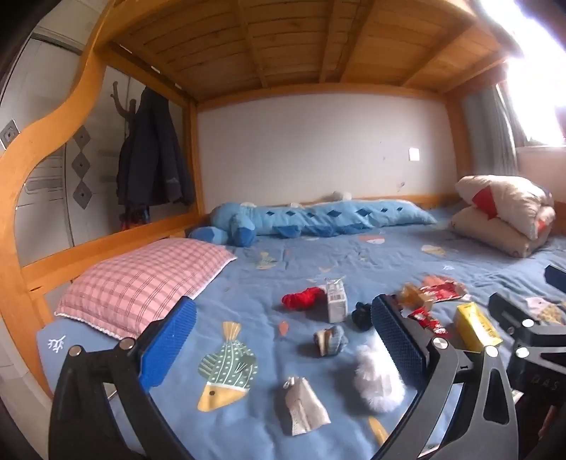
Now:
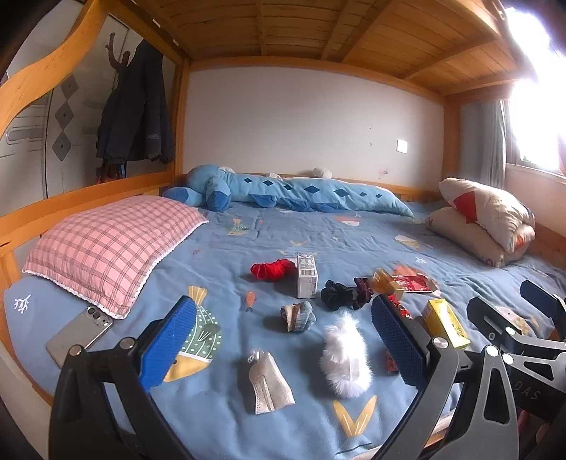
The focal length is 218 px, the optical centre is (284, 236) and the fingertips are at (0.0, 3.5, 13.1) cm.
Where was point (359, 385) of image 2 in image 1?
[393, 399]
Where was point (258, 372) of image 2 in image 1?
[294, 396]
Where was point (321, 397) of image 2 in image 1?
[357, 415]
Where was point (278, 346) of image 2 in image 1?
[312, 370]
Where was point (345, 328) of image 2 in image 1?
[375, 346]
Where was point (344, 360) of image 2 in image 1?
[376, 377]
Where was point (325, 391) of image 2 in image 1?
[360, 409]
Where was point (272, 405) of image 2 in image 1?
[308, 426]
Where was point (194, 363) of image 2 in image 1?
[232, 393]
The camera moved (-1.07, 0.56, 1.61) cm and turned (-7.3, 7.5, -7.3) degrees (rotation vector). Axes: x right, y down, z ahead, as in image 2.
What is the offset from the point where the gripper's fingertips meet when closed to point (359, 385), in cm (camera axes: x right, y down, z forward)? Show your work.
Match in image 1: (393, 399)
Lens distortion: too large to triangulate
Estimated depth ~ 21.1 cm
Right of the camera ~ 9.2 cm
Down from the camera ~ 18.3 cm
Offset = (right, down, depth) - fingertips = (9.2, 18.3, 21.1) - (0.0, 3.5, 13.1) = (9.2, 14.8, 8.0) cm
If I closed now, would that point be between the fingertips? no
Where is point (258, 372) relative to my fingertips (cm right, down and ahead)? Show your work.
Match in image 1: (294, 396)
Lens distortion: too large to triangulate
Estimated depth ~ 23.0 cm
Right of the camera ~ -3.2 cm
Down from the camera ~ 16.7 cm
Offset = (right, down, depth) - fingertips = (-3.2, 16.7, 23.0) - (0.0, 3.5, 13.1) = (-3.2, 13.2, 9.9) cm
If I closed now, would that point be between the fingertips? no
